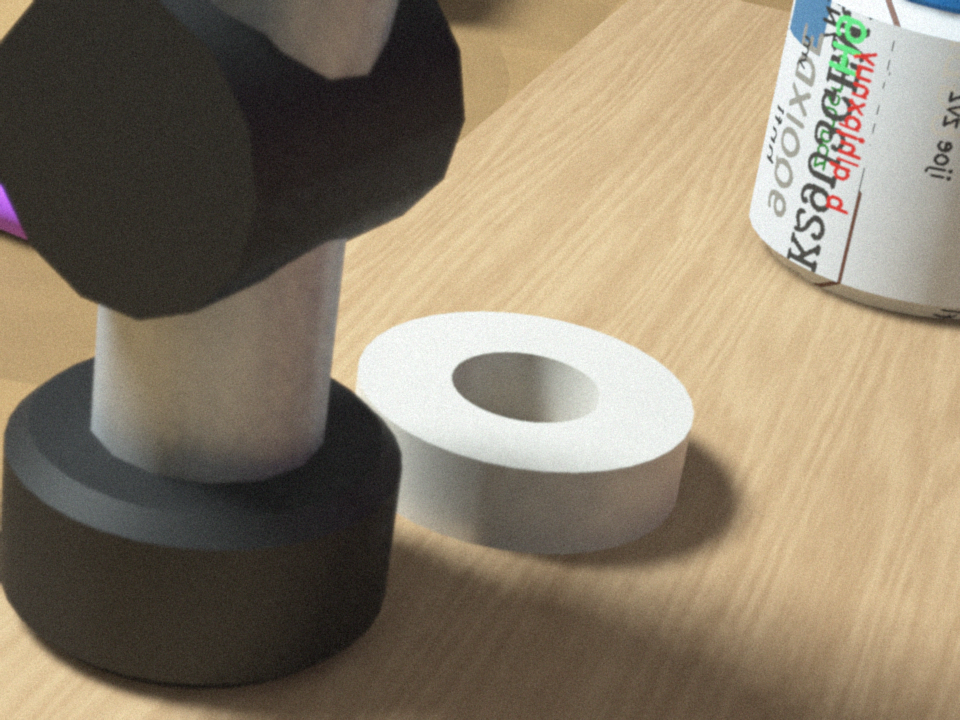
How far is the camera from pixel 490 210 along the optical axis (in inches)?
22.15

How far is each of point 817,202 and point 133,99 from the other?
10.50 inches

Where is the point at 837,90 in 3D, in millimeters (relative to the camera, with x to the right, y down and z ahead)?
(92, -69, 520)

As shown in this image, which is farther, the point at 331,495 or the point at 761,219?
the point at 761,219

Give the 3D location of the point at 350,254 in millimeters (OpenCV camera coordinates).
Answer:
(-34, -27, 523)

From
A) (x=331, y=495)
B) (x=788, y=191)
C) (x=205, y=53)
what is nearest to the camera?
(x=205, y=53)

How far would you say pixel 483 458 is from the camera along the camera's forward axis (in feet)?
1.300

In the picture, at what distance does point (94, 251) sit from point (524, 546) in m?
0.121

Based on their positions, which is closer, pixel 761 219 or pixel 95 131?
pixel 95 131

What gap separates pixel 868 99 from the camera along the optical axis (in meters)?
0.514

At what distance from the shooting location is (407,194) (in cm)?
34.3

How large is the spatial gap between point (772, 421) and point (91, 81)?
213 mm

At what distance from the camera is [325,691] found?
353mm

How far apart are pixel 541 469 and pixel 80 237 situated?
11.3 centimetres

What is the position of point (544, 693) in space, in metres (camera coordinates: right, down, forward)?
(0.012, 0.060, 0.362)

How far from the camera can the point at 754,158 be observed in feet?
2.069

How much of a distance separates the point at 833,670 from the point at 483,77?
0.333 metres

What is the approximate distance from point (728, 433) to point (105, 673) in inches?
6.68

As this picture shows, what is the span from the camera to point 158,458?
34.2cm

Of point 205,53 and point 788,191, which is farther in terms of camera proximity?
point 788,191

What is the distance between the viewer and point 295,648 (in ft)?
1.141

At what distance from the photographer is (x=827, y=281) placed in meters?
0.538

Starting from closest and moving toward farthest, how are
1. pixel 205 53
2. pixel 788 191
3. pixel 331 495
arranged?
pixel 205 53, pixel 331 495, pixel 788 191
